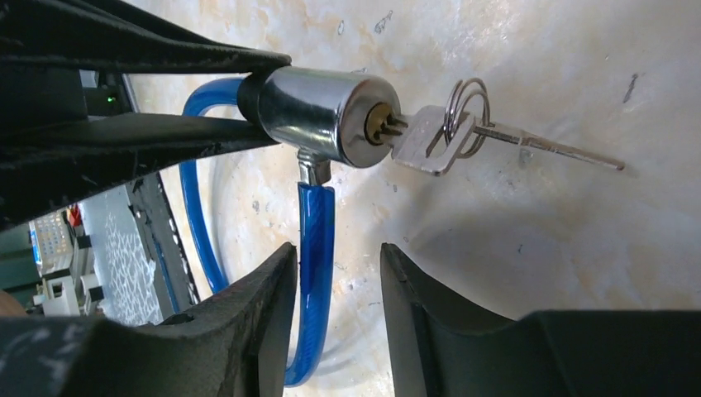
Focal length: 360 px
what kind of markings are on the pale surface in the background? small dark scuffs and specks
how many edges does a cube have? a cube has 12 edges.
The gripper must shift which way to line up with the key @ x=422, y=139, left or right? right
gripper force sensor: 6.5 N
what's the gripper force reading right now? 6.5 N
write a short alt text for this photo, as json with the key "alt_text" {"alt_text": "a blue cable lock with keys in its metal cylinder, held by black gripper fingers above a pale surface"}
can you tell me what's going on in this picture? a black gripper is holding a blue cable lock by its silver cylinder, with a key in the keyhole and another hanging from the ring, over a pale, scuffed surface.
